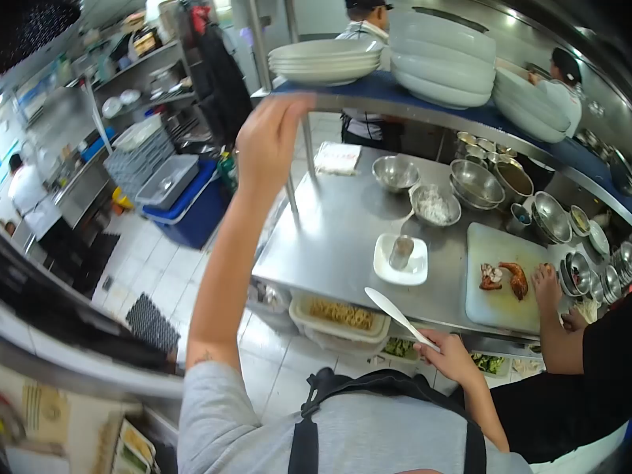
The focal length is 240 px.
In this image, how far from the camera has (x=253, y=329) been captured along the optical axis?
1439mm

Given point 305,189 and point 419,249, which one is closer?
point 419,249

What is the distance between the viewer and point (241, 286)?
294 millimetres

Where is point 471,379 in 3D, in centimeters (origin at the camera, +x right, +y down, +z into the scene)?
(25.4, 22.5, 28.2)

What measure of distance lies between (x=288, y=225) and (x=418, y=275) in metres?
0.449

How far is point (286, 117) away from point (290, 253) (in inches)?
21.25

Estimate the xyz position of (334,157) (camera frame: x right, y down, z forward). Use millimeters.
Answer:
(78, -323, 953)

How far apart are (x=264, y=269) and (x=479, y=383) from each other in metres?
0.619

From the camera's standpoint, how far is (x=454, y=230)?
737mm

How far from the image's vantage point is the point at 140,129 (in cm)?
142.8

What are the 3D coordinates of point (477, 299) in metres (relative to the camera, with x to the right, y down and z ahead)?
(0.438, 0.162, 0.534)

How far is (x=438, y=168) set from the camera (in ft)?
5.231

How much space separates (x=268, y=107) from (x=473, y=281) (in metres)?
0.644

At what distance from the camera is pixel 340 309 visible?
89.4cm

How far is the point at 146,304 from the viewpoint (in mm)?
1556

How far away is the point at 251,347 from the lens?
4.352 feet

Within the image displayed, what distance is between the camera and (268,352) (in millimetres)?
1313

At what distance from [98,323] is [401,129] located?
2715 millimetres

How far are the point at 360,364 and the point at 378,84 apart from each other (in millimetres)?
1347
